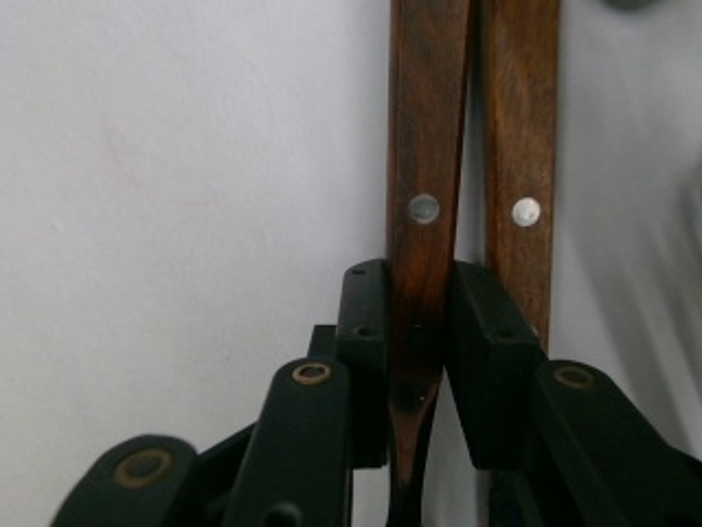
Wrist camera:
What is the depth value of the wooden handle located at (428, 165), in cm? 8.3 cm
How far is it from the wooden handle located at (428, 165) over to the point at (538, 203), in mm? 21 mm
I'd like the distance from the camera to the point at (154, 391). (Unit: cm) 11.6 cm
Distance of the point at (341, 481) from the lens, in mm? 50 mm
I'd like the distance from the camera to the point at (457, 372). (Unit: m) 0.083 m
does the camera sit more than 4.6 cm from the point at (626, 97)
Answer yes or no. yes
